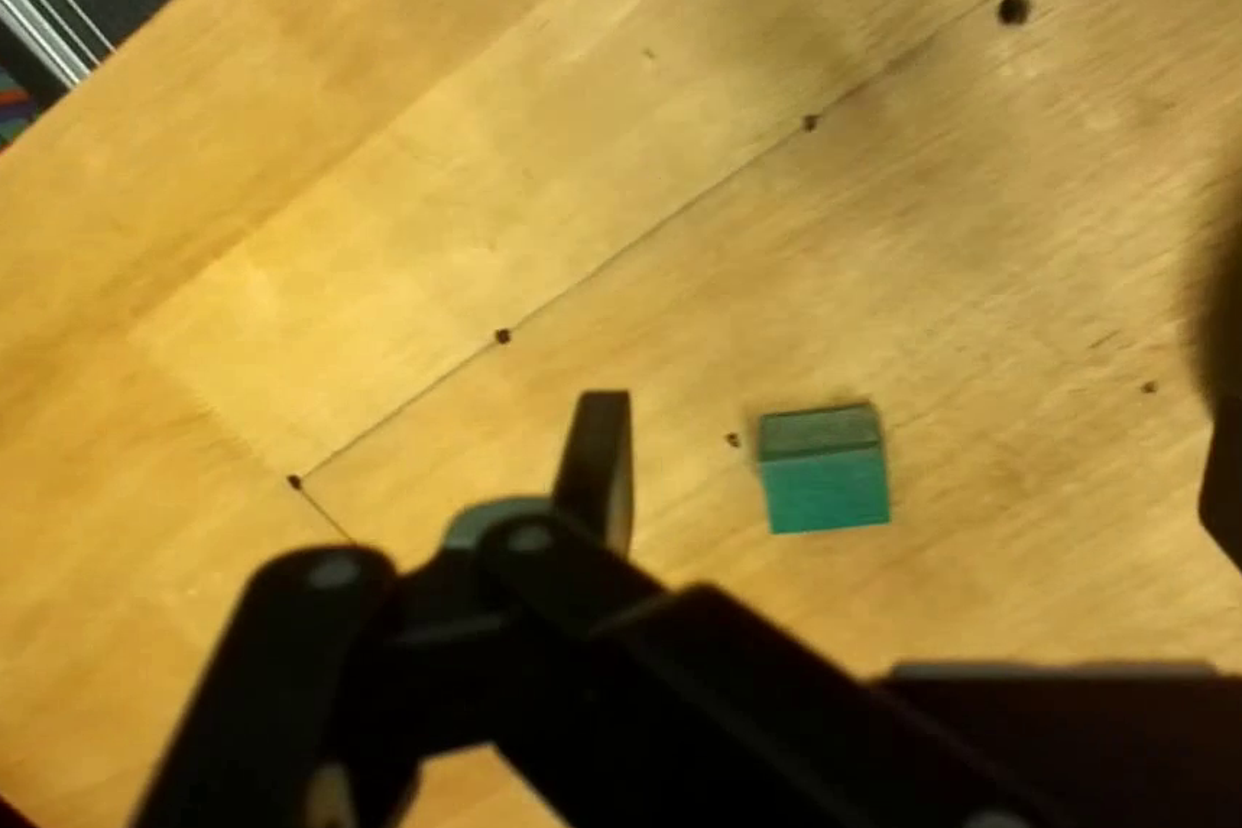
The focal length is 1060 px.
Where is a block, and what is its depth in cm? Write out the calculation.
Pixel: (823, 470)
Endpoints: (759, 477), (886, 461)
Size in pixels = √((886 − 759)² + (477 − 461)²) = 128 px
Real size ≈ 4.3 cm
Distance = focal length × real size ÷ size in pixels = 1060 × 4.3 ÷ 128 = 35.6 cm
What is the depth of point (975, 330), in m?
0.360
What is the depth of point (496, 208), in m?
0.360
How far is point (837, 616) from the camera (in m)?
0.405
